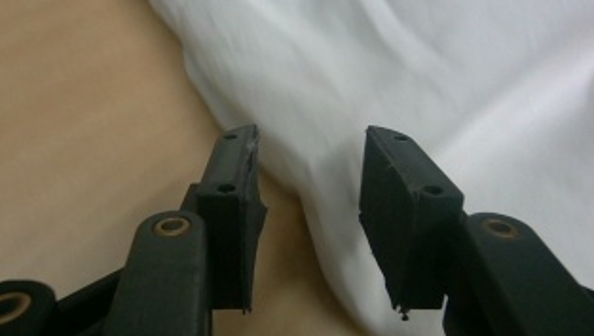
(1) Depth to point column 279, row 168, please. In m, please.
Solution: 0.130 m
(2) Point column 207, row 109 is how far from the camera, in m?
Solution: 0.150 m
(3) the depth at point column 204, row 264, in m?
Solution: 0.063 m
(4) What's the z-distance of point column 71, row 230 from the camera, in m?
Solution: 0.123 m
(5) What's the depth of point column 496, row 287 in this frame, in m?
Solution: 0.060 m
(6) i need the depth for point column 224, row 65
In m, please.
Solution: 0.147 m
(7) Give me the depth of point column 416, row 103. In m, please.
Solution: 0.156 m
